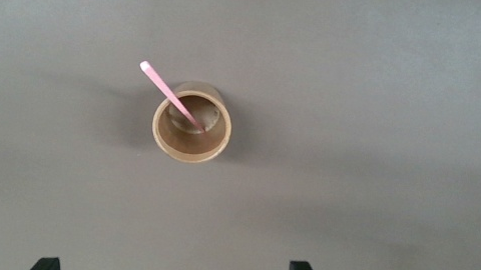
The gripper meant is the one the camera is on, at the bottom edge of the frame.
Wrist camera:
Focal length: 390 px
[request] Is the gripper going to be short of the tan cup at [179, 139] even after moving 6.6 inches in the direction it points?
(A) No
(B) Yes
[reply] B
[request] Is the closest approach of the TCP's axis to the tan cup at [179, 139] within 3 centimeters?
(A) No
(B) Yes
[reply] B
